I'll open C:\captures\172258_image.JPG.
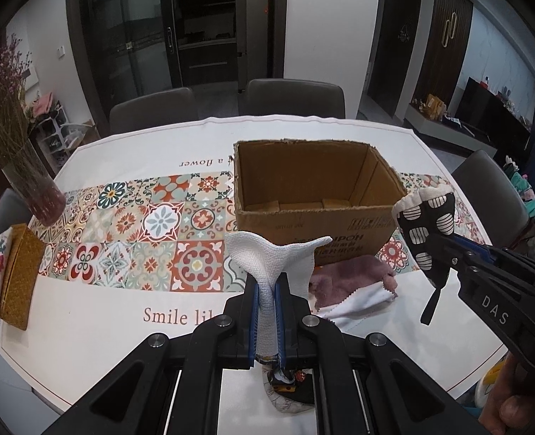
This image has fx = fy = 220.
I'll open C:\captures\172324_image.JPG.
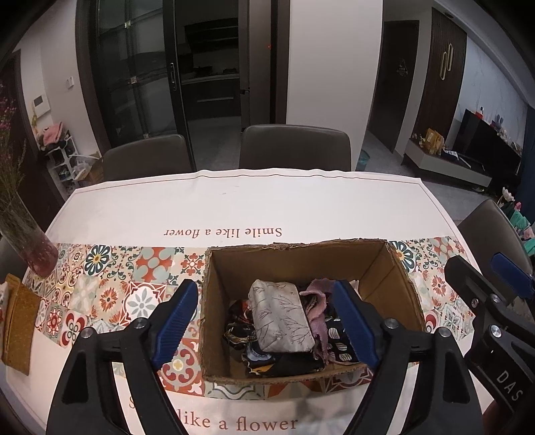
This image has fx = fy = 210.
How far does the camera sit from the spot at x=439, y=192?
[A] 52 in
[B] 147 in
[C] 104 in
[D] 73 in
D
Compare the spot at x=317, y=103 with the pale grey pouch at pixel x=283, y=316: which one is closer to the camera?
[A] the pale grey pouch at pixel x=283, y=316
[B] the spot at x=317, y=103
A
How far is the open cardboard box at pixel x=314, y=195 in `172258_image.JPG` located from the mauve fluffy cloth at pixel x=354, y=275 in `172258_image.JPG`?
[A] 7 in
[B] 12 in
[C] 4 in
A
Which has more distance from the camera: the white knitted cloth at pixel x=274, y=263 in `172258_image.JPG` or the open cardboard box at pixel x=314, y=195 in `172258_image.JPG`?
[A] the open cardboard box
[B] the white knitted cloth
A
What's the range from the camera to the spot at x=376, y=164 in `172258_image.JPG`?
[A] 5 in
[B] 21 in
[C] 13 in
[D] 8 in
C
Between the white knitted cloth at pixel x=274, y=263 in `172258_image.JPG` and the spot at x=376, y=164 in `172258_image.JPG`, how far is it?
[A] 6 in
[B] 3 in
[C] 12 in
C
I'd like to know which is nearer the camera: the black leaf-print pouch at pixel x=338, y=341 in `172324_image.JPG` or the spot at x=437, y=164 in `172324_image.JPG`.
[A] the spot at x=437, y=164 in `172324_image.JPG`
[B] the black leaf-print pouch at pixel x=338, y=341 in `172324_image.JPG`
B
